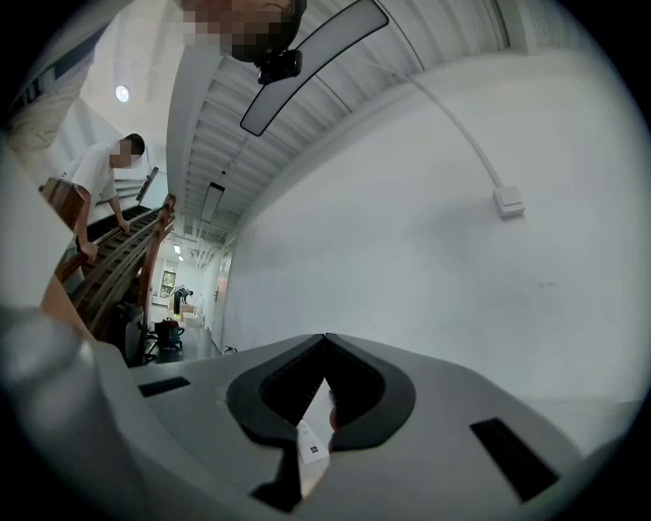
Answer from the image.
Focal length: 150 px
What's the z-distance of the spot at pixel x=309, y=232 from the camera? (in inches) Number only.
37.3
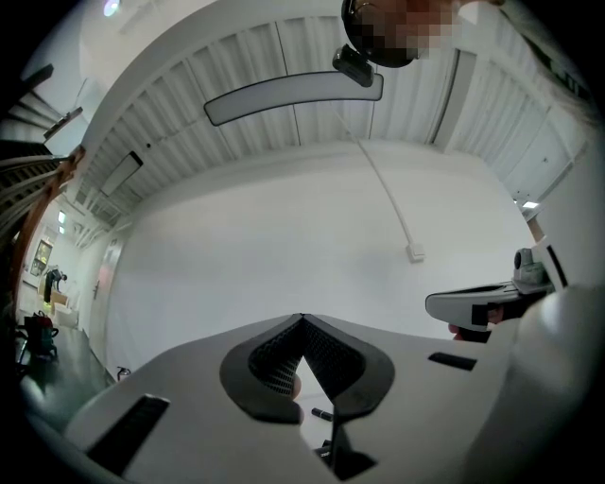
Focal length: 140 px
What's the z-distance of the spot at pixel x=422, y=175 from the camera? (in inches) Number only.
33.8
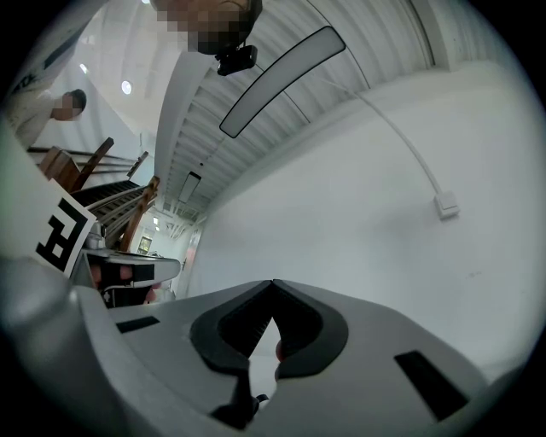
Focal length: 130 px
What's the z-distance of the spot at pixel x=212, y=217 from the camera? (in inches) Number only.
89.3
